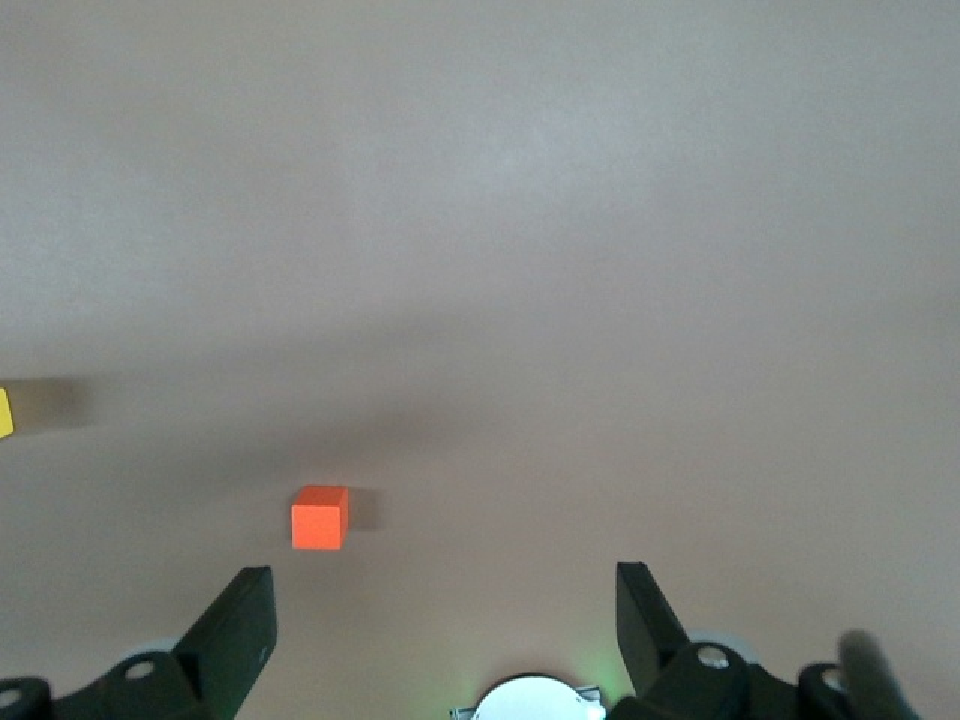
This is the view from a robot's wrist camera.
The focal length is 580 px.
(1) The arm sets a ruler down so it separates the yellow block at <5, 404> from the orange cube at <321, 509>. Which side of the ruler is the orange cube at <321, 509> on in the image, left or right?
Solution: right
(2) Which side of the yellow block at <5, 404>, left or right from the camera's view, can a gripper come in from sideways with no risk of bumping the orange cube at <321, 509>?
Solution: left
